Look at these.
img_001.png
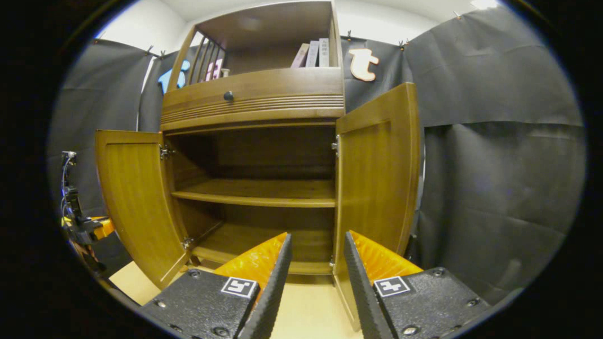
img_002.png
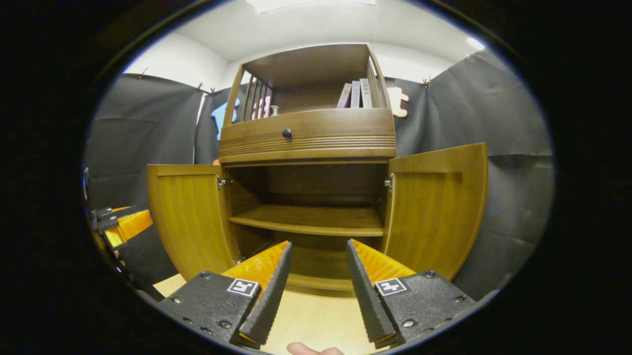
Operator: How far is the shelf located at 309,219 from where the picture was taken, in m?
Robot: By my estimate, the shelf located at 309,219 is 0.582 metres from the camera.
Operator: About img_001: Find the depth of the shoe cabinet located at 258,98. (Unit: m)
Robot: The camera's distance to the shoe cabinet located at 258,98 comes out to 0.415 metres.
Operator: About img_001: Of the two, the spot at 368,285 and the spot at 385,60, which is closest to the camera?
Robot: Of the spot at 368,285 and the spot at 385,60, nearest the camera position is the spot at 368,285.
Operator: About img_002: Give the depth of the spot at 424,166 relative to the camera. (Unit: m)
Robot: The spot at 424,166 has a depth from the camera of 0.223 metres.
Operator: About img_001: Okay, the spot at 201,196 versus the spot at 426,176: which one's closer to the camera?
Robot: Between the spot at 201,196 and the spot at 426,176, the one closer to the camera is the spot at 201,196.
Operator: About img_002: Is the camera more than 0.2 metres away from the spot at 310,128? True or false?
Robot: True
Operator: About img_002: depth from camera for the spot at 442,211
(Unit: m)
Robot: The spot at 442,211 is at a depth of 0.170 metres.
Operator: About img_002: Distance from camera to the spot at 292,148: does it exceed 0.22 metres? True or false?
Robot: True
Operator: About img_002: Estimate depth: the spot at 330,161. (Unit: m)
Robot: The spot at 330,161 sits 0.412 metres from the camera.
